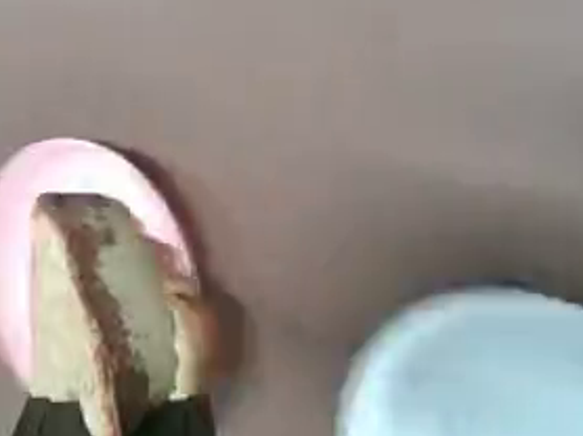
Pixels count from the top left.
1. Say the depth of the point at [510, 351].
41.2cm
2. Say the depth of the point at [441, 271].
42.9cm
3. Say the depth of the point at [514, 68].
39.4cm
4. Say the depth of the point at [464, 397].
42.4cm
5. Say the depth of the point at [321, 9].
43.9cm
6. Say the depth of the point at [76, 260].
13.9cm
